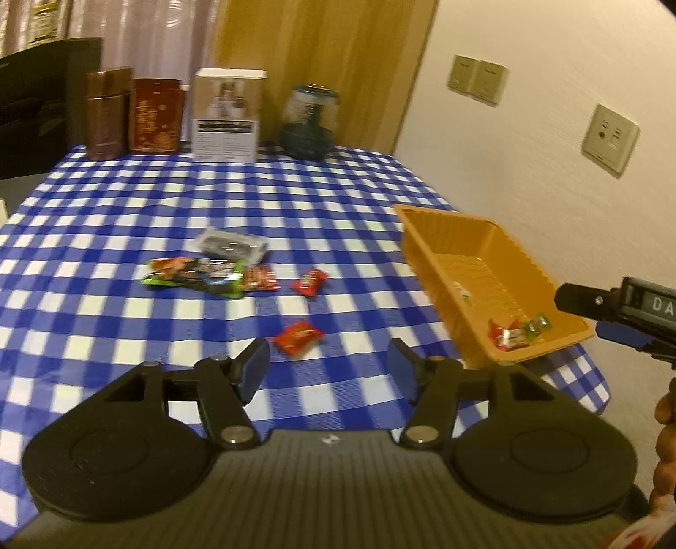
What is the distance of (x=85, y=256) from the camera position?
306mm

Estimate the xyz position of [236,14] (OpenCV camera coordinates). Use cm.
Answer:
(-20.3, -55.1, 50.5)

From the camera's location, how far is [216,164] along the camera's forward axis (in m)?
0.582

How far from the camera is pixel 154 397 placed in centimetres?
6.9

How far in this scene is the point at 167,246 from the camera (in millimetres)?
361

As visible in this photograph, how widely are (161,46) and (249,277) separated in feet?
4.738

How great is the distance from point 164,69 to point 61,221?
48.68 inches

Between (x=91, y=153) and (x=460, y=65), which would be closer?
(x=91, y=153)

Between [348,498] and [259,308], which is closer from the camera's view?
[348,498]

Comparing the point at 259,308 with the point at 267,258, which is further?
the point at 267,258

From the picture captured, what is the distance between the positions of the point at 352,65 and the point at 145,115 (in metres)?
0.496

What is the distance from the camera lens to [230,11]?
1.624ft

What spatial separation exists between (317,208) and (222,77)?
314 mm

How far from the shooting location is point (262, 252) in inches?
14.40

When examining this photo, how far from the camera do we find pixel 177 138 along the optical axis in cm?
56.5

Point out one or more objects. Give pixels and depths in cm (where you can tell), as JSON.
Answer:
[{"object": "dark glass jar", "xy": [311, 123]}, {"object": "blue-and-white checked tablecloth", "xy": [127, 203], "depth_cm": 41.4}, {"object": "white box", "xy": [226, 116], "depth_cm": 53.8}, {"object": "red snack packet", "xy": [298, 336], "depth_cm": 27.7}, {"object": "clear silvery packet", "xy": [230, 245]}]

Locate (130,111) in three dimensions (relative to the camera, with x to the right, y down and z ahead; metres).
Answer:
(-0.413, -0.323, 0.502)

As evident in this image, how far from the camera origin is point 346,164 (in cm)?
71.5
